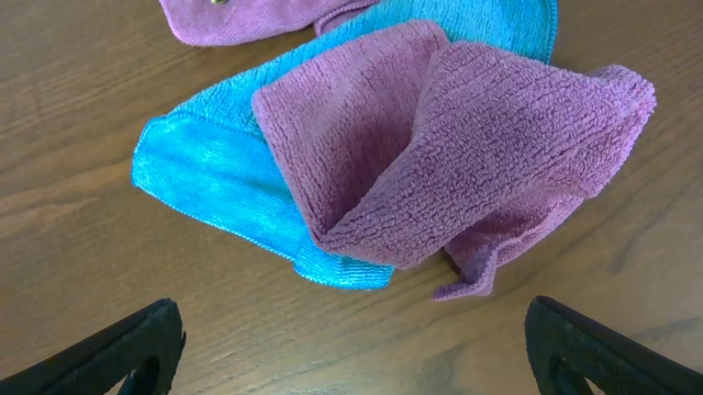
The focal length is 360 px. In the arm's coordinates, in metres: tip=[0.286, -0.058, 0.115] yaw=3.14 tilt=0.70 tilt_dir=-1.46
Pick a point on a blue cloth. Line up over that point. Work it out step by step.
Blue cloth: at (203, 169)
Spot straight below the gripper: (368, 307)
Error right in the image ≈ -0.109 m
Error up in the image ≈ 0.089 m
Image right, in the arm's axes = (cos(yaw), sin(yaw)) = (cos(3.14), sin(3.14)) = (-1.000, 0.002)
Image up, in the arm's axes = (-sin(yaw), cos(yaw)) = (-0.002, -1.000)
Move = error right * image right + error up * image up = -0.109 * (-1.000, 0.002) + 0.089 * (-0.002, -1.000) = (0.109, -0.089) m
Target = tip + move = (0.286, -0.058) + (0.109, -0.089) = (0.395, -0.147) m
Distance to move = sqrt(0.109^2 + (-0.089)^2) = 0.141 m
Lined up to begin with (within 0.02 m)? 0.141 >= 0.02, so no
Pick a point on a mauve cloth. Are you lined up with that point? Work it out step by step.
Mauve cloth: at (445, 151)
Spot straight below the gripper: (368, 307)
Error right in the image ≈ 0.037 m
Error up in the image ≈ 0.065 m
Image right, in the arm's axes = (cos(yaw), sin(yaw)) = (cos(3.14), sin(3.14)) = (-1.000, 0.002)
Image up, in the arm's axes = (-sin(yaw), cos(yaw)) = (-0.002, -1.000)
Move = error right * image right + error up * image up = 0.037 * (-1.000, 0.002) + 0.065 * (-0.002, -1.000) = (-0.037, -0.065) m
Target = tip + move = (0.286, -0.058) + (-0.037, -0.065) = (0.249, -0.123) m
Distance to move = sqrt((-0.037)^2 + (-0.065)^2) = 0.075 m
Lined up (within 0.02 m)? 0.075 >= 0.02, so no
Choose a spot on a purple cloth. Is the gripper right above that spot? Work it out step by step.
Purple cloth: at (235, 22)
Spot straight below the gripper: (368, 307)
Error right in the image ≈ -0.089 m
Error up in the image ≈ 0.191 m
Image right, in the arm's axes = (cos(yaw), sin(yaw)) = (cos(3.14), sin(3.14)) = (-1.000, 0.002)
Image up, in the arm's axes = (-sin(yaw), cos(yaw)) = (-0.002, -1.000)
Move = error right * image right + error up * image up = -0.089 * (-1.000, 0.002) + 0.191 * (-0.002, -1.000) = (0.089, -0.191) m
Target = tip + move = (0.286, -0.058) + (0.089, -0.191) = (0.375, -0.249) m
Distance to move = sqrt(0.089^2 + (-0.191)^2) = 0.211 m
Lined up (within 0.02 m)? 0.211 >= 0.02, so no
